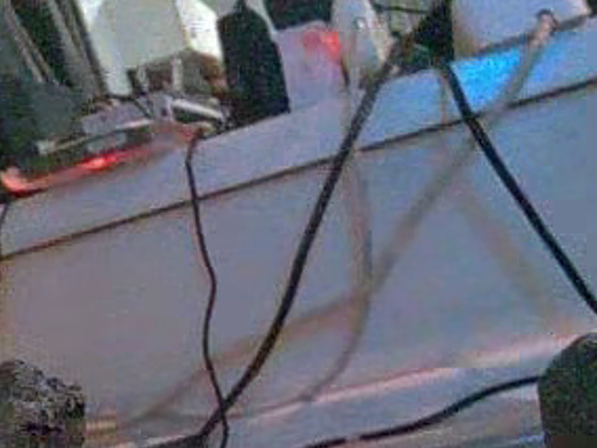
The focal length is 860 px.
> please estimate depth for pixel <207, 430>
About 55.4 centimeters.
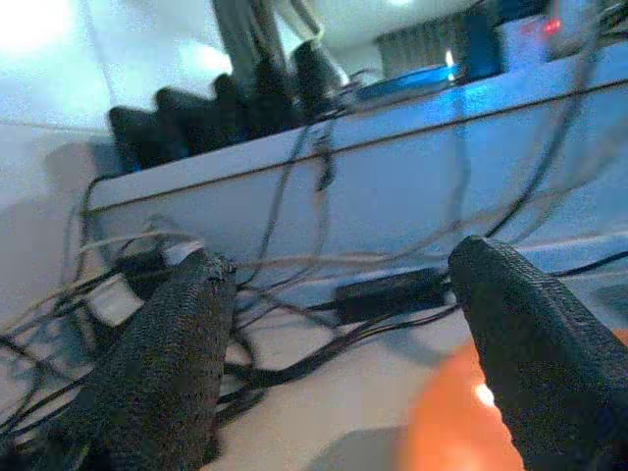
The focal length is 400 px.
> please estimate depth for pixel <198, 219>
About 54.8 centimeters.
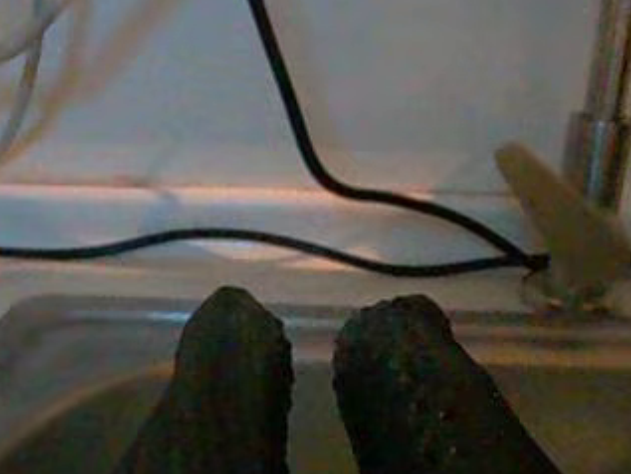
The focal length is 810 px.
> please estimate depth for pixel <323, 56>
About 38.0 centimeters.
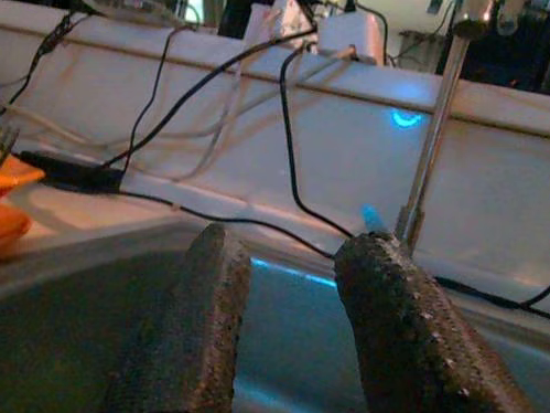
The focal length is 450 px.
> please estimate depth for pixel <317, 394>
About 46.9 centimeters.
